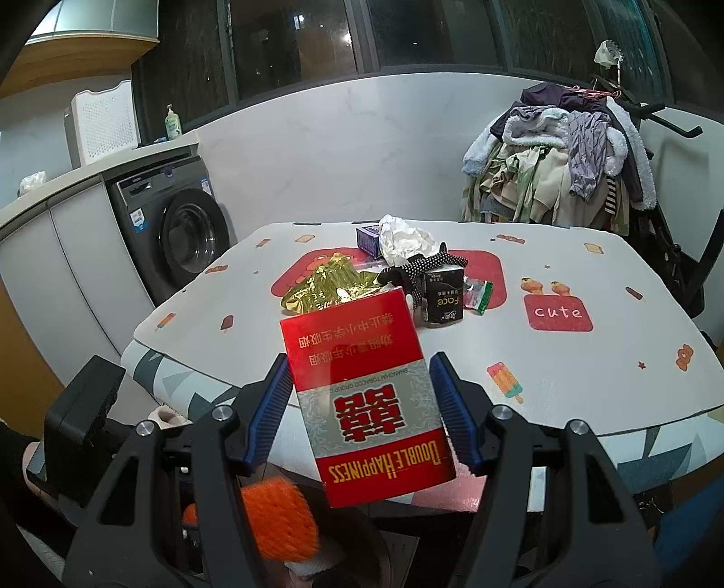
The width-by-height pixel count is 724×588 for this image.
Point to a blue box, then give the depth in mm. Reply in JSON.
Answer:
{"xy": [369, 238], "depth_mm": 488}

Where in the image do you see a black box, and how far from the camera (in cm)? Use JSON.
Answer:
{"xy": [444, 294], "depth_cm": 30.9}

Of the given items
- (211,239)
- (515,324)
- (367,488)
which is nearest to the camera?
(367,488)

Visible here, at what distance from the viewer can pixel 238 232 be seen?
55.26 inches

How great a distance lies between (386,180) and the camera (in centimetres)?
121.8

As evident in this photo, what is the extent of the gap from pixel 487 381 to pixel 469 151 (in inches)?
41.97

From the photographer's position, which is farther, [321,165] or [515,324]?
[321,165]

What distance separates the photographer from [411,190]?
4.038 feet

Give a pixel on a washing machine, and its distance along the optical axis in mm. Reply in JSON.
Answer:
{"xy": [180, 230], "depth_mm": 1102}

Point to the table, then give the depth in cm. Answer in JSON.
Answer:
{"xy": [588, 362], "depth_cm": 22.1}

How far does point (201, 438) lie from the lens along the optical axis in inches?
2.40

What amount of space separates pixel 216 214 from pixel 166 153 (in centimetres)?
41.6

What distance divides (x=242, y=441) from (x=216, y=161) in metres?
1.51

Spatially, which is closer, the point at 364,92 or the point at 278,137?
the point at 364,92

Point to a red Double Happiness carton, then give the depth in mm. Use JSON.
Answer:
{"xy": [366, 398], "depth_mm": 104}

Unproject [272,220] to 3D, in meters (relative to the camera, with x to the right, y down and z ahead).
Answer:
(-0.464, -0.358, 1.362)

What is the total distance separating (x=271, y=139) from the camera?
44.71 inches

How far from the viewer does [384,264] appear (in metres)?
0.46

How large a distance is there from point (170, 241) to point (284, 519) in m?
1.24

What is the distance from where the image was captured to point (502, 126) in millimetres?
800

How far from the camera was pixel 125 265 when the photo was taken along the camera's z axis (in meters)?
0.76

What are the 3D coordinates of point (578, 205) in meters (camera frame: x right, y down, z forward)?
(0.632, -0.248, 0.605)
